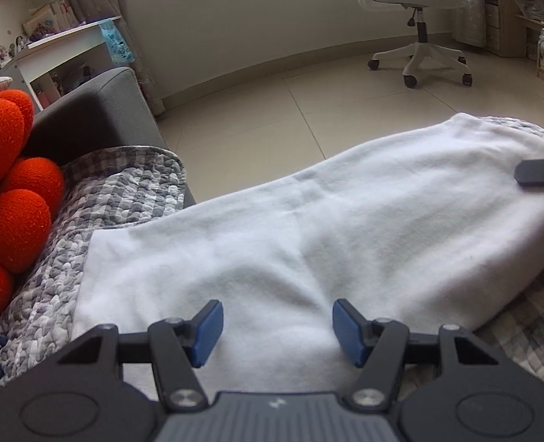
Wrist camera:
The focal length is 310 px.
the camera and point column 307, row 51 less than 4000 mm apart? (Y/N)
Y

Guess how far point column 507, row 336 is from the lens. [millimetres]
Somewhere near 125 mm.

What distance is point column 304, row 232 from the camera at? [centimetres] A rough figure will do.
Its depth is about 20 cm.

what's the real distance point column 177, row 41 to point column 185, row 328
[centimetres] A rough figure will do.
Straight line: 198 cm.

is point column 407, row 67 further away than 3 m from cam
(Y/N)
N

